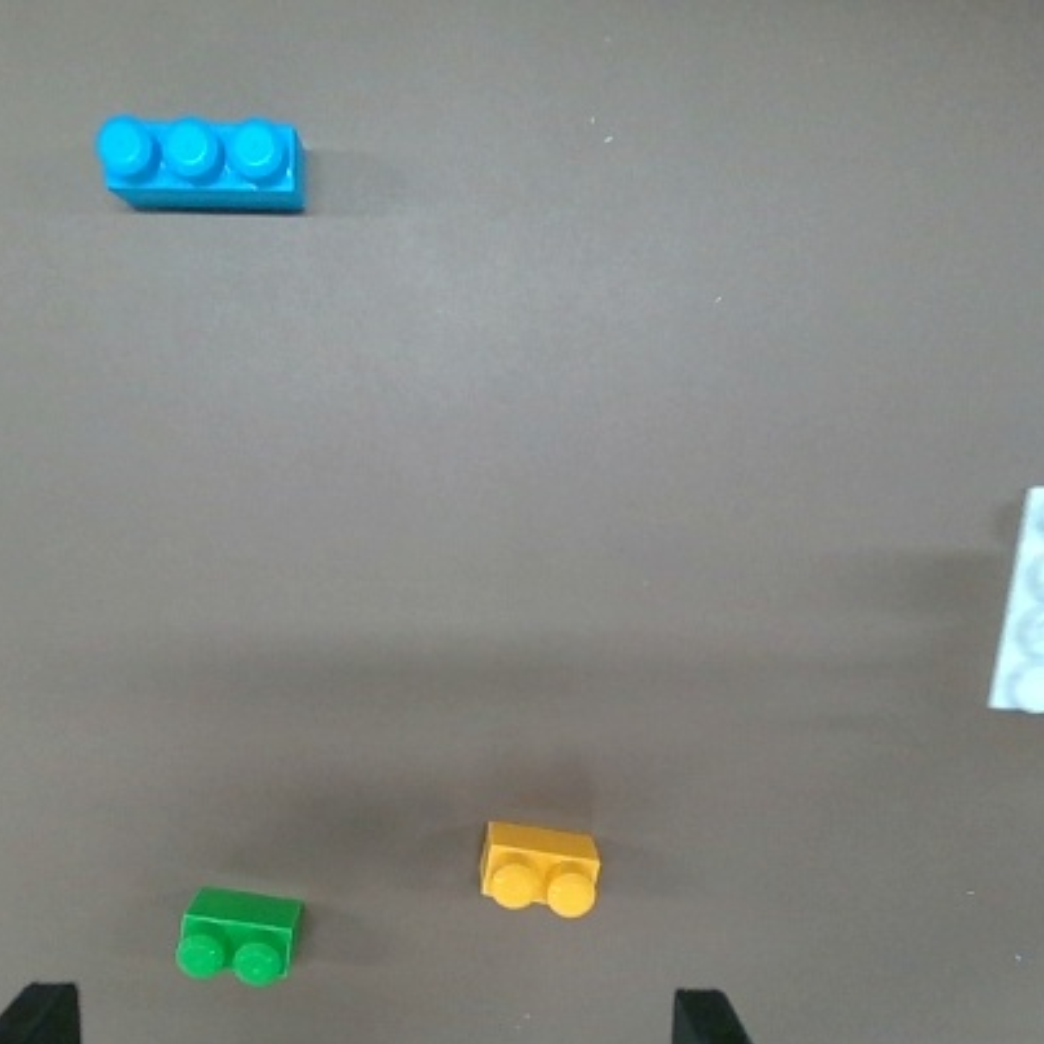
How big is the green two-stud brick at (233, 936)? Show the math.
Physical span ≈ 6.4 cm
Endpoints: (182, 930), (295, 945)
Apparent span = √((295 - 182)² + (945 - 930)²) = 114 px
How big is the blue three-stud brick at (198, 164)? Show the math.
Physical span ≈ 9.5 cm
Endpoints: (104, 164), (303, 164)
Apparent span = 303 - 104 = 199 px
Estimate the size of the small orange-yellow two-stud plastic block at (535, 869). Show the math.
Physical span ≈ 6.5 cm
Endpoints: (481, 861), (596, 878)
Apparent span = √((596 - 481)² + (878 - 861)²) = 116 px
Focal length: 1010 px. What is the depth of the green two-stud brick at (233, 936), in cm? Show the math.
Distance from the camera = focal length · physical span / apparent span = 1010 · 6.4 / 114 = 56.7 cm
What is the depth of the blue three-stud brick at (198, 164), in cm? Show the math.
Distance from the camera = focal length · physical span / apparent span = 1010 · 9.5 / 199 = 48.2 cm
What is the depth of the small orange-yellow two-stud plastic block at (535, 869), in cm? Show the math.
Distance from the camera = focal length · physical span / apparent span = 1010 · 6.5 / 116 = 56.6 cm
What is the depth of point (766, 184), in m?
0.526
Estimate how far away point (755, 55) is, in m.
0.514
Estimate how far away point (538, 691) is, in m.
0.575
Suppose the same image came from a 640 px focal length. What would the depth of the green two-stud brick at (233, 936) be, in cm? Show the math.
Distance from the camera = focal length · physical span / apparent span = 640 · 6.4 / 114 = 35.9 cm
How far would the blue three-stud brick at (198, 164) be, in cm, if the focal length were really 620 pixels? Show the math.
Distance from the camera = focal length · physical span / apparent span = 620 · 9.5 / 199 = 29.6 cm
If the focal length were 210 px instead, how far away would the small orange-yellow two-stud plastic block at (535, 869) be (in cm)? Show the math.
Distance from the camera = focal length · physical span / apparent span = 210 · 6.5 / 116 = 11.8 cm
